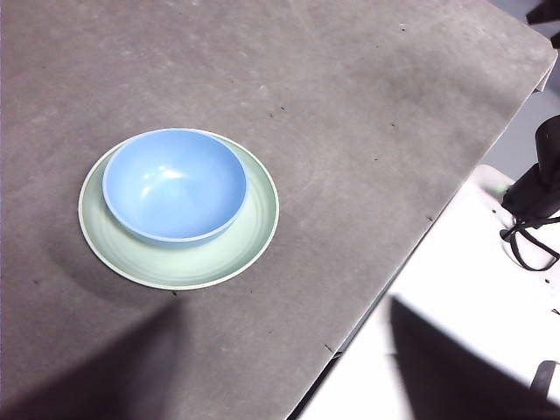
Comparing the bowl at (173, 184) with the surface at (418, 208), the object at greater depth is the surface at (418, 208).
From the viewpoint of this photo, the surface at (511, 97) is 27.2 inches away.
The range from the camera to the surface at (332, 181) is 19.8 inches.
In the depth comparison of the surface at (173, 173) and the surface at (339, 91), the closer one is the surface at (173, 173).
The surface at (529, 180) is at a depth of 19.7 inches.
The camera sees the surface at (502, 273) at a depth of 18.9 inches.
